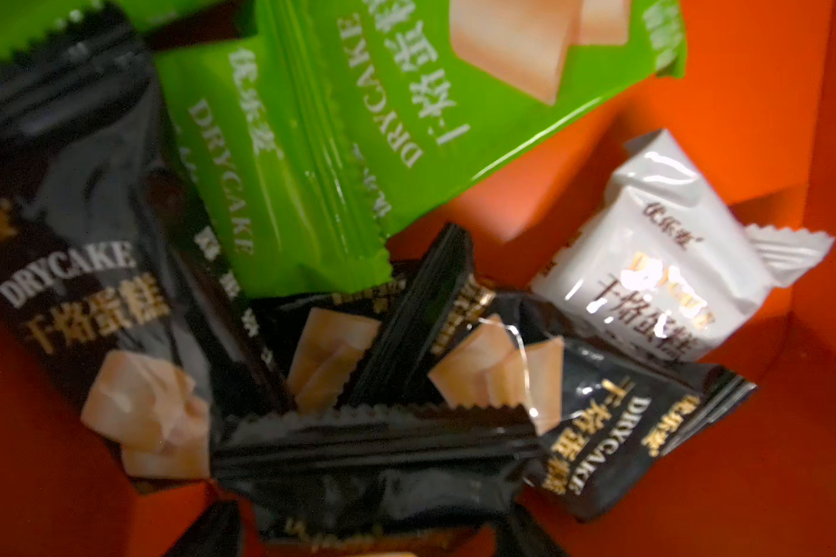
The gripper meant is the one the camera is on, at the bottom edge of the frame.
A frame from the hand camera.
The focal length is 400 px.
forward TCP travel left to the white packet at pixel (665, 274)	18 mm.
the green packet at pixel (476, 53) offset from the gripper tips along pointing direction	18 mm.
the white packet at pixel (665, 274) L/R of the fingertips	Right.
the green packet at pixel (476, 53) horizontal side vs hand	Right.
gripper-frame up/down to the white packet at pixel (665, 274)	Up by 54 mm.
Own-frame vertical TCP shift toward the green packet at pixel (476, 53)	Up.
